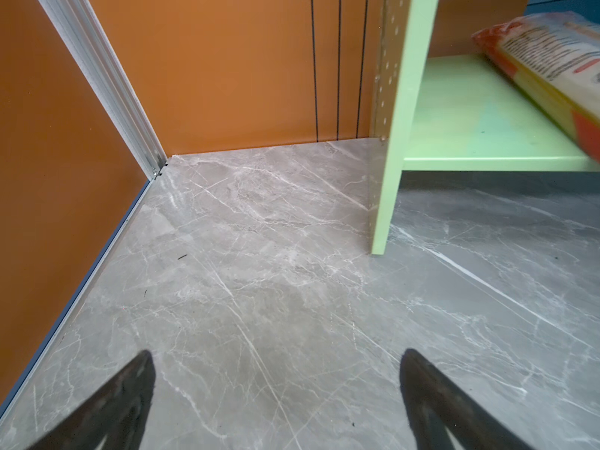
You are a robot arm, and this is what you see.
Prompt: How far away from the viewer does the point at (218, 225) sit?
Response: 34.9 centimetres.

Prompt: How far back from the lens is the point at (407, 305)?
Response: 25.6 centimetres.

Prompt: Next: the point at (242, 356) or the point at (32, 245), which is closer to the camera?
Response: The point at (242, 356).

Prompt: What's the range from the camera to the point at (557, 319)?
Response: 23.9 centimetres.

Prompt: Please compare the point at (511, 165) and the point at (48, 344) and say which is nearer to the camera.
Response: The point at (511, 165).

